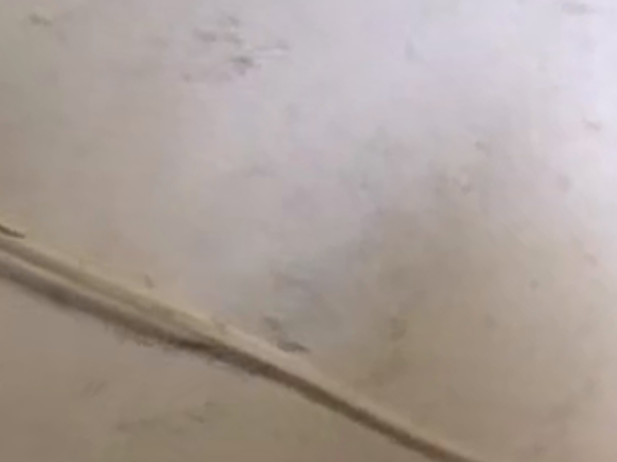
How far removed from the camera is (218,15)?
16.22 inches

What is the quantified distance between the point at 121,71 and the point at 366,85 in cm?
8.9

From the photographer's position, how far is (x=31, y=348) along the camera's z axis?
0.400 m

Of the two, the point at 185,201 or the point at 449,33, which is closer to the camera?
the point at 185,201

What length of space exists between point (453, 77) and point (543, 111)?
4.3 cm

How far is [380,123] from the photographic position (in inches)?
18.12

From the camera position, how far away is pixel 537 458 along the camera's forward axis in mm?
558

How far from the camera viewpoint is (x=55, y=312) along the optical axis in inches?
15.80

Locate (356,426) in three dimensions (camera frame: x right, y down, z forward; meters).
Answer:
(0.017, 0.069, 0.489)

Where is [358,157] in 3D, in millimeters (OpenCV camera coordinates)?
(16, -24, 457)

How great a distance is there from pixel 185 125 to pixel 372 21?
7.3 cm

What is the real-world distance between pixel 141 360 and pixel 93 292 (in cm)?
3.5

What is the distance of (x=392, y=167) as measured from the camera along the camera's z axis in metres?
0.468

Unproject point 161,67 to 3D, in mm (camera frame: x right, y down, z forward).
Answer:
(-43, -48, 407)

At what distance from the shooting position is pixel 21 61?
379 mm

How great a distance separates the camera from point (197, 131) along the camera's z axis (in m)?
0.419

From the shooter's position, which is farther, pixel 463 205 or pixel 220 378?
pixel 463 205

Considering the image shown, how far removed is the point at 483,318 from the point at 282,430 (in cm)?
9.1

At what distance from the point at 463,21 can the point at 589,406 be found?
179 millimetres

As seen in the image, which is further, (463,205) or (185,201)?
(463,205)

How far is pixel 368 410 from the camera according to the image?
487mm
